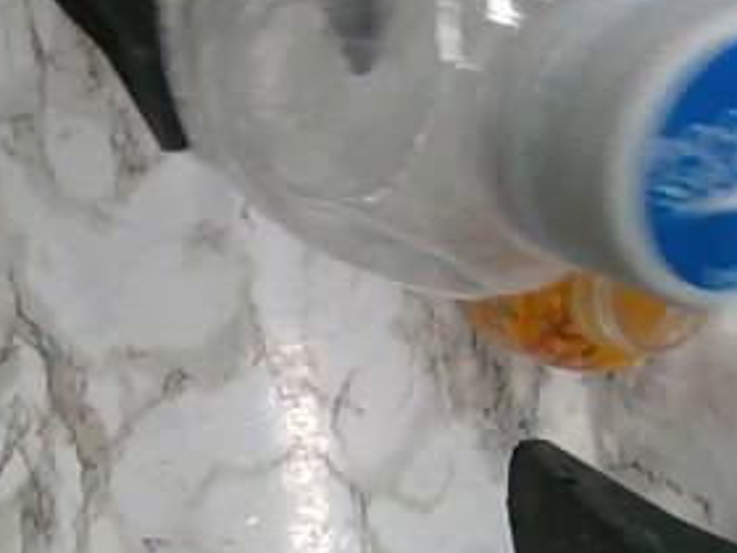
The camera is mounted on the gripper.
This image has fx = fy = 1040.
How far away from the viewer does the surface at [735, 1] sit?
9.6 cm.

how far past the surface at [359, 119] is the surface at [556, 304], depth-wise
22.9 cm.

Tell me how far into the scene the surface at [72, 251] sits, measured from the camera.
40.8 cm.

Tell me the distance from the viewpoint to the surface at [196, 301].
42.0 cm.

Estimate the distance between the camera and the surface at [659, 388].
46.0 cm.

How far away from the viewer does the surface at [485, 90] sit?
11.5 cm.

